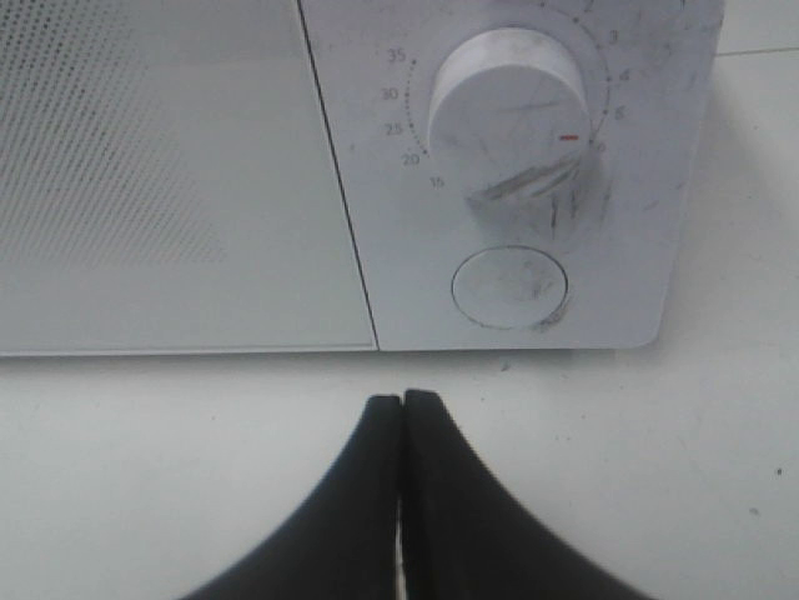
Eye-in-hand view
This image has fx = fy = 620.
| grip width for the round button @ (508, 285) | 35 millimetres |
